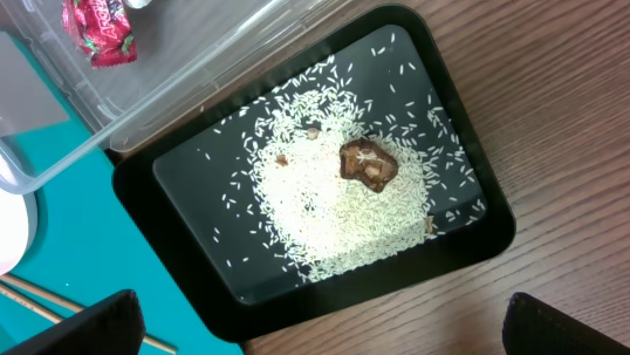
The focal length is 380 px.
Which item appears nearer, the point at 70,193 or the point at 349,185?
the point at 349,185

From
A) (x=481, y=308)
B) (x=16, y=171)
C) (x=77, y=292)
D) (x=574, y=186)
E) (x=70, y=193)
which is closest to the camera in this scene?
(x=16, y=171)

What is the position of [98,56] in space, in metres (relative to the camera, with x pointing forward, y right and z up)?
(0.268, -0.152, 0.085)

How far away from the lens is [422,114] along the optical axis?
0.28 m

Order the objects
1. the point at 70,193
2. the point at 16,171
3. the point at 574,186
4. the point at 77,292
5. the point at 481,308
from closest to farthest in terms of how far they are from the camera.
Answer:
the point at 16,171 < the point at 574,186 < the point at 481,308 < the point at 70,193 < the point at 77,292

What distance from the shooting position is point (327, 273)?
1.121ft

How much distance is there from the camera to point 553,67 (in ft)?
0.83

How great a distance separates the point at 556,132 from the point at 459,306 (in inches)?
6.45

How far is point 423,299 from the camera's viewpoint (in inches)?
13.18

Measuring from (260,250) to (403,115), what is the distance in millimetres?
175

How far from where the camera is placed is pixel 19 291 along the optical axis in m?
0.43

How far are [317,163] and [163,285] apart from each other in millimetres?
212

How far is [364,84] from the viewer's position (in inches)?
11.04

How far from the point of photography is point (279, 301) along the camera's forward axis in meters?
0.36

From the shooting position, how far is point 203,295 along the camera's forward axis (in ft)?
1.15

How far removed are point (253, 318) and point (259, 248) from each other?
0.07 metres

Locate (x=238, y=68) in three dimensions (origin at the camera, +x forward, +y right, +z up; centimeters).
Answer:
(29.8, -6.0, 8.5)

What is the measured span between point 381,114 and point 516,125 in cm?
9.8

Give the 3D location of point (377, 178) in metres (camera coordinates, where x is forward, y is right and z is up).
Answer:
(0.278, 0.046, -0.001)

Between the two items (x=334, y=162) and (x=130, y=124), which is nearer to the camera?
(x=334, y=162)

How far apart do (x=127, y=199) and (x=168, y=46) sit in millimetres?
130

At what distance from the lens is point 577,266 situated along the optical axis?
0.970 feet

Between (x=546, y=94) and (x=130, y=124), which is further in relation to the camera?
(x=130, y=124)
